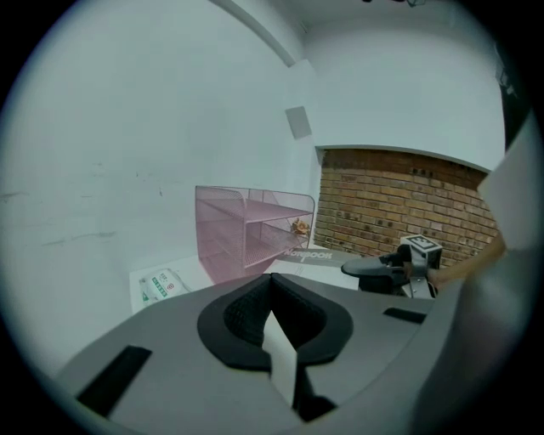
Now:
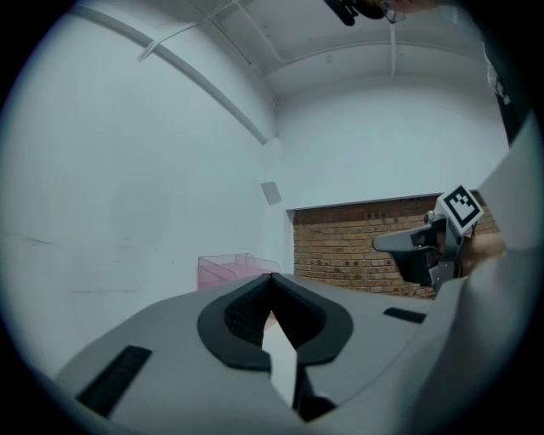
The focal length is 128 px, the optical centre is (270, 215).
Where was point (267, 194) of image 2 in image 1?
[292, 124]
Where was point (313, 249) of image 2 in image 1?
[342, 199]
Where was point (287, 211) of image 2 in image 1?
[316, 149]
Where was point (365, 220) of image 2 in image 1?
[409, 175]
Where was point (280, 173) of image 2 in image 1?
[311, 100]
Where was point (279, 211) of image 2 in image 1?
[306, 146]
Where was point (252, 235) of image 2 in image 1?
[272, 171]
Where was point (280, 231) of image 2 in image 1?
[307, 171]
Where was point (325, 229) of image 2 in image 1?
[361, 177]
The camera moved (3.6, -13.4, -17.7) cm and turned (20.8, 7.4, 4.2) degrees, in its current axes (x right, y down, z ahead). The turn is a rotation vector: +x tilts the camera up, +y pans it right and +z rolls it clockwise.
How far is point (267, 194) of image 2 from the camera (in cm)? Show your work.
Match in image 1: (292, 124)
Lens distortion: too large to triangulate
Estimated depth ≈ 116.1 cm
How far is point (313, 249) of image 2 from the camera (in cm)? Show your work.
Match in image 1: (342, 199)
Lens distortion: too large to triangulate
Estimated depth ≈ 113.6 cm
